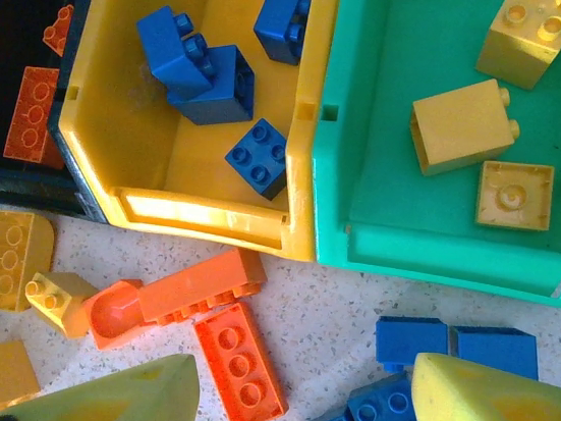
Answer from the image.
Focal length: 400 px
To bring the tool in line with the flat orange brick at (240, 365), nudge it left.
Counting only the direction the gripper points, the yellow bin at (200, 213) is ahead of the jaw tips by 4.5 in.
Relative to my fingers, the green bin at (431, 248) is on my right.
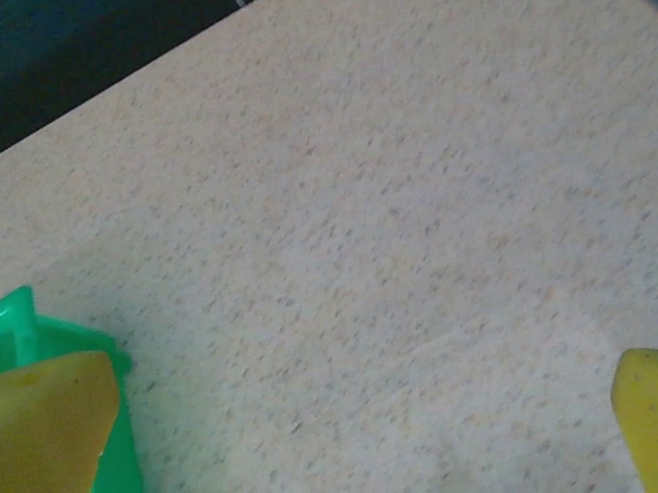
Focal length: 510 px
To bring the tool in line with the green bin at (19, 339), nudge it left.
Counting only the direction the gripper points, the green bin at (19, 339) is ahead of the jaw tips by 5.0 in.
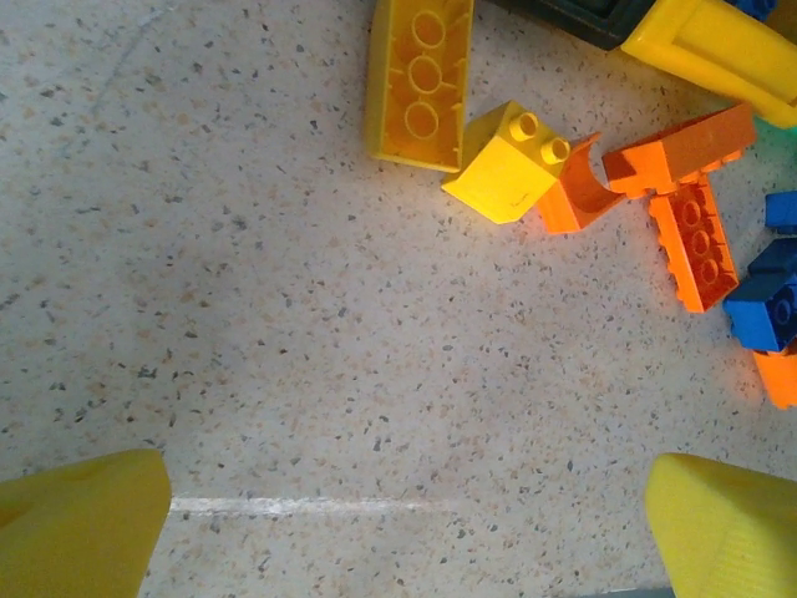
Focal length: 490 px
To bring the tool in line with the small yellow brick at (504, 168), nudge it right.
Counting only the direction the gripper points, the long yellow brick at (420, 80) is ahead of the jaw tips by 4.6 in.
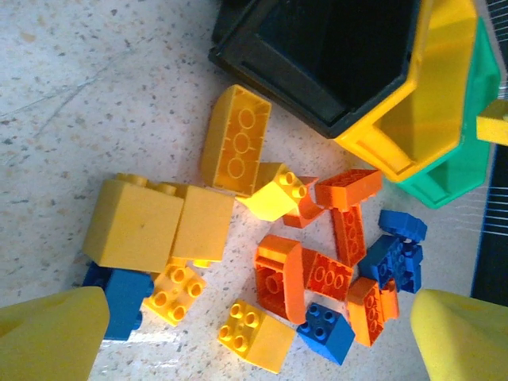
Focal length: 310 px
To bring the tool in line with the blue brick at (325, 333), nudge it right.
Counting only the direction the gripper points, the black bin at (333, 55) is ahead of the jaw tips by 8.3 in.
